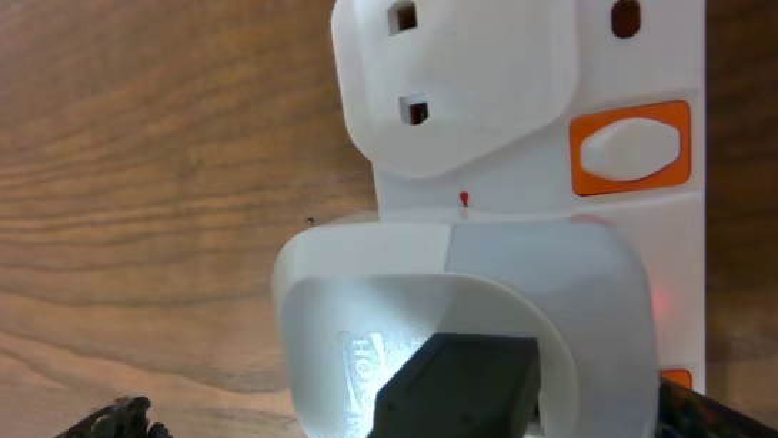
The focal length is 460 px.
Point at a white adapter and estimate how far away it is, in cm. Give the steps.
Location: (526, 100)
Edges: (294, 238), (703, 238)
Size in the image = 703 − 294 = 409 px
Real size ≈ 7.8 cm
Distance = focal length × real size / size in the image = 460 × 7.8 / 409 = 8.8 cm
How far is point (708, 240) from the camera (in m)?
0.104
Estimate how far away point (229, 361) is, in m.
0.182
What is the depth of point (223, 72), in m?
0.151
